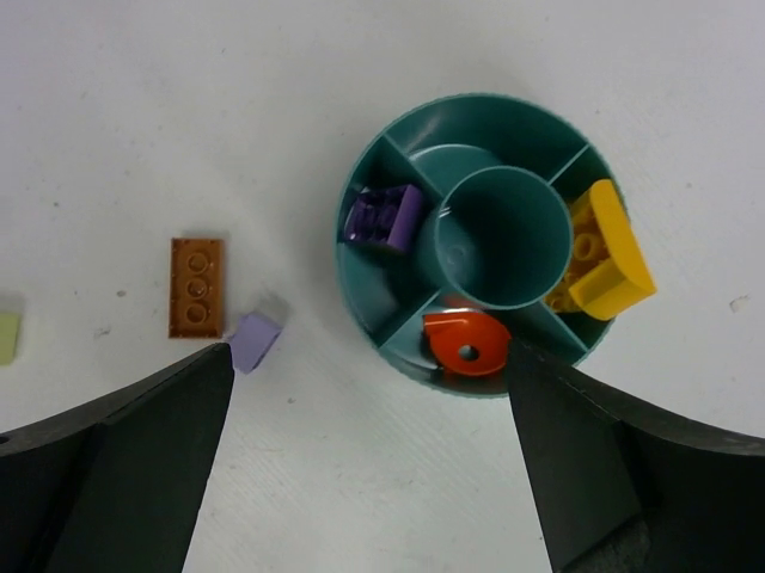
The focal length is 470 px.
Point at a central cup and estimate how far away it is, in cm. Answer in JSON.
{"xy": [495, 239], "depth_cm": 27.9}
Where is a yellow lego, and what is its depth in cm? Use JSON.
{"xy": [606, 279], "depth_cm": 21.4}
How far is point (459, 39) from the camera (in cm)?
32.8
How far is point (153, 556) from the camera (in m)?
0.098
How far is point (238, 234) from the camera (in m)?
0.311
